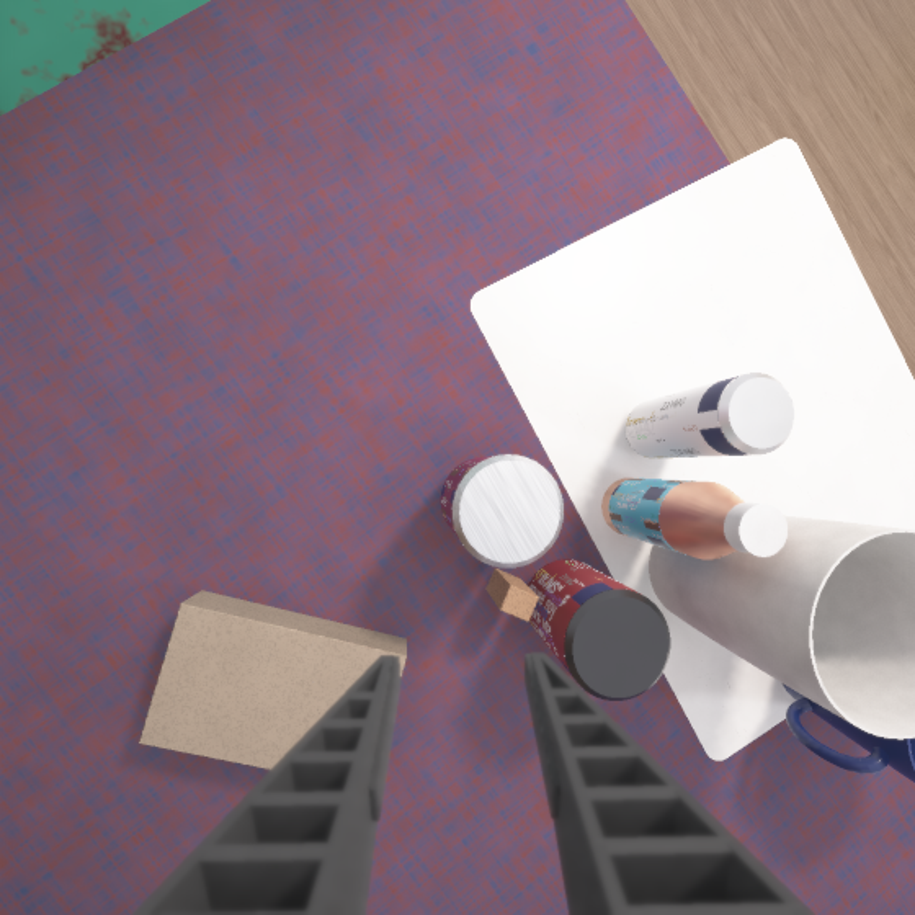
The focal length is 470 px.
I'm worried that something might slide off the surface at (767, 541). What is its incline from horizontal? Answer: 0 deg.
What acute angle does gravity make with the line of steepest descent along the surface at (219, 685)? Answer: 90 deg.
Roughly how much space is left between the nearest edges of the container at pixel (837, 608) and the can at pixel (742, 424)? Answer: 5 cm.
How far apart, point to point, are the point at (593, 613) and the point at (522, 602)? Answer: 6 cm.
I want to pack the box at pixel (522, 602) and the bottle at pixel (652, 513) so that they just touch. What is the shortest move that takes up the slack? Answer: 9 cm.
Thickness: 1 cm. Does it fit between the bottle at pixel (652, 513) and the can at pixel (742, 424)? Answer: Yep.
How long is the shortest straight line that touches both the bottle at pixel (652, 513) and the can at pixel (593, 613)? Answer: 4 cm.
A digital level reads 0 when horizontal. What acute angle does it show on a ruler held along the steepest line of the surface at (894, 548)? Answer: 90 deg.
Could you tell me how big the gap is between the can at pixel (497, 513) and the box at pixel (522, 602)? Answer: 2 cm.
